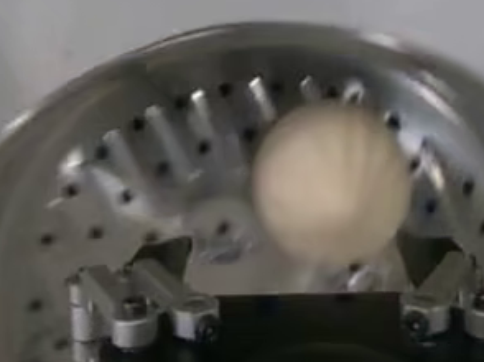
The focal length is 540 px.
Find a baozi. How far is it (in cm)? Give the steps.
Position in the image: (320, 183)
Edges: (252, 185), (410, 185)
Size in the image = 410 - 252 = 158 px
True size ~ 7.2 cm
Distance from the camera = focal length * true size / size in the image = 540 * 7.2 / 158 = 24.6 cm
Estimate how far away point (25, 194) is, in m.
0.259
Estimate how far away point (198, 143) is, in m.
0.269
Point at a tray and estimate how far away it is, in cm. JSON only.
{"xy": [106, 204], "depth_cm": 27.0}
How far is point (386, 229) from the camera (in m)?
0.243
